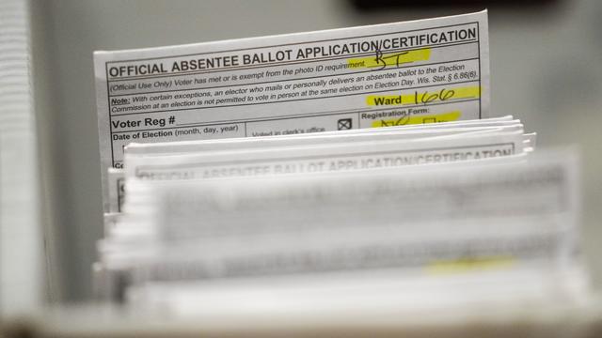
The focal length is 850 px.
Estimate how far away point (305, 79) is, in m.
0.346
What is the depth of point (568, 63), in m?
0.451
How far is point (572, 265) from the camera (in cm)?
26.0
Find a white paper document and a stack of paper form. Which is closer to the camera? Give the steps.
White paper document: pixel (294, 84), depth: about 34.5 cm
Stack of paper form: pixel (331, 185), depth: about 26.7 cm
Depths: 26.7 < 34.5
Closer to the camera: stack of paper form
